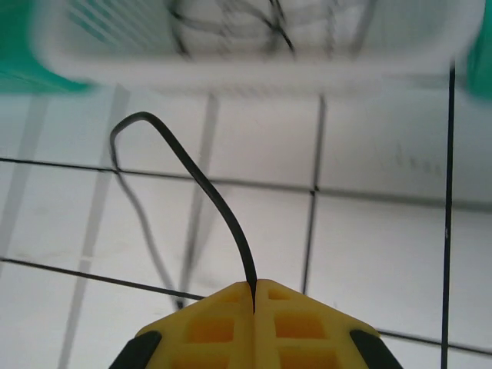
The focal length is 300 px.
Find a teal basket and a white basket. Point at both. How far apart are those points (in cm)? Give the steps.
Teal basket: at (23, 76), depth ≈ 22.8 cm
White basket: at (101, 41), depth ≈ 23.6 cm
Gap in the image plane ≈ 6.3 cm
Depth gap = 23.6 - 22.8 = 0.8 cm
Straight-line distance = √(gap in the image plane² + depth gap²) = √(6.3² + 0.8²) = 6.4 cm
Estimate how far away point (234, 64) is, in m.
0.17
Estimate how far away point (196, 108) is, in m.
0.28
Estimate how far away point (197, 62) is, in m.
0.17
